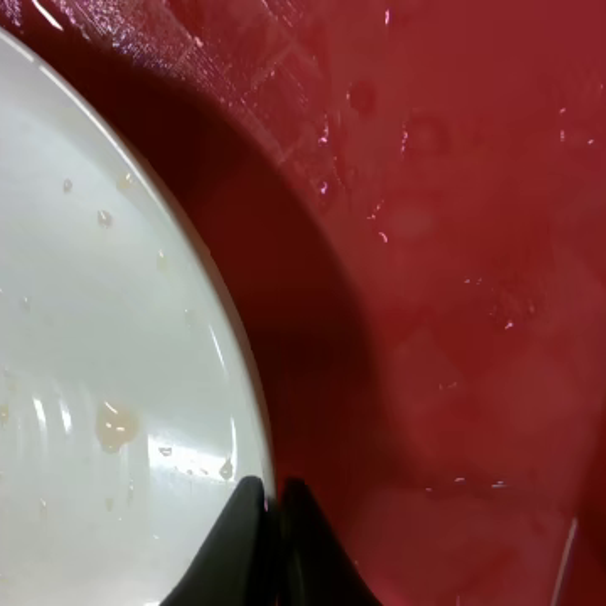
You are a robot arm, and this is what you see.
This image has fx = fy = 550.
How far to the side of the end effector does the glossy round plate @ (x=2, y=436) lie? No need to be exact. Probably 6cm to the left.
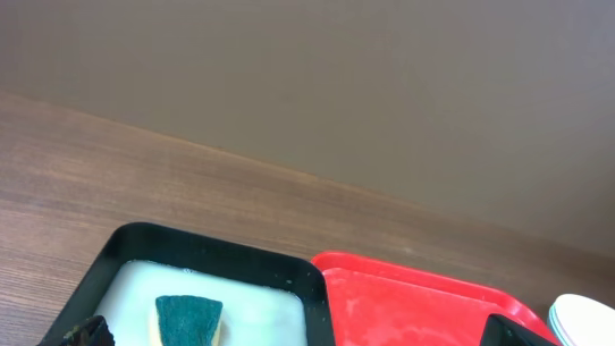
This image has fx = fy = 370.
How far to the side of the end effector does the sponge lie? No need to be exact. Probably 8cm to the left.
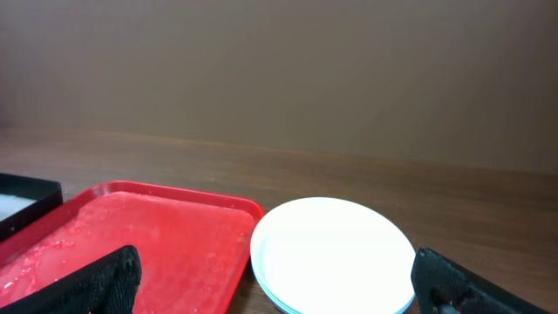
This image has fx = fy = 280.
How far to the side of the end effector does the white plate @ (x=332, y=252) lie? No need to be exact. Probably 7cm to the right.
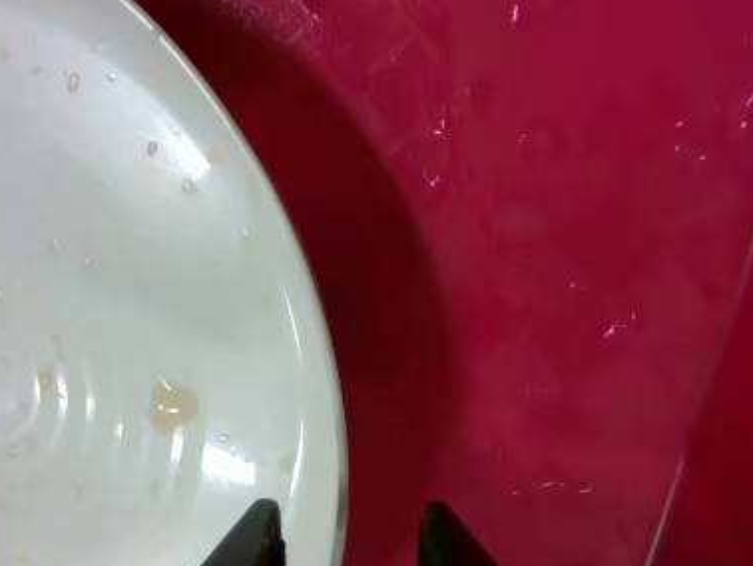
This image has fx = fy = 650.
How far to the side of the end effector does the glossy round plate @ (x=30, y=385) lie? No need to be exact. Probably 7cm to the left.
